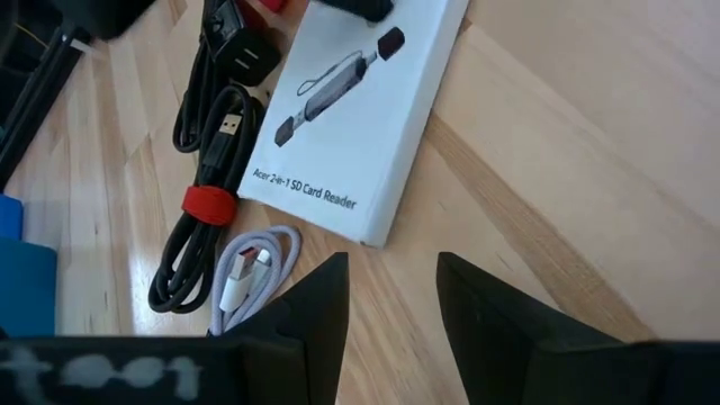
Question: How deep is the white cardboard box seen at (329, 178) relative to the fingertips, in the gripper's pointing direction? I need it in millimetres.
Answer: around 52 mm

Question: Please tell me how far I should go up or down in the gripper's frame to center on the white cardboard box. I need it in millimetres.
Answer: 14 mm up

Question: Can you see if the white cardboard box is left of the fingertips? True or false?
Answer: true

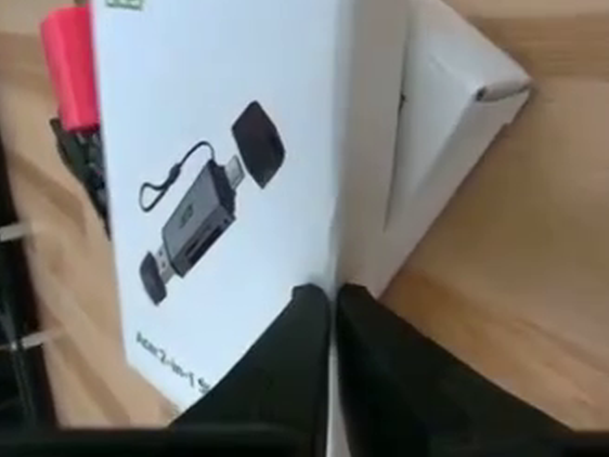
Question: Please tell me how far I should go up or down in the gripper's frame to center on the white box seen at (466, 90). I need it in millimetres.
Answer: 42 mm up

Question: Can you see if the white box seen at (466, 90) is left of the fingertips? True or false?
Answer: false

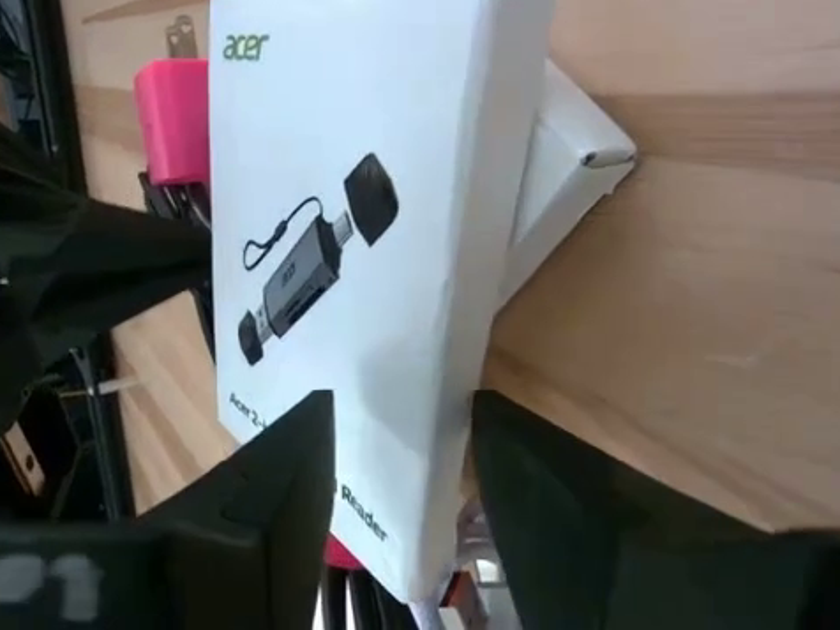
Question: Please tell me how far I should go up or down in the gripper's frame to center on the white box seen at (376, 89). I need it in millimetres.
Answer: 59 mm up

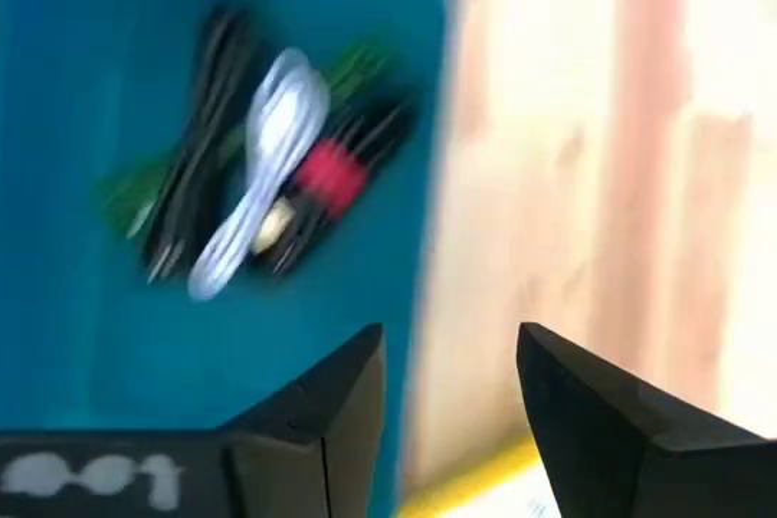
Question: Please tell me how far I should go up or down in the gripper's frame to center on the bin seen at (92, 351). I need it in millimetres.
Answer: 72 mm down

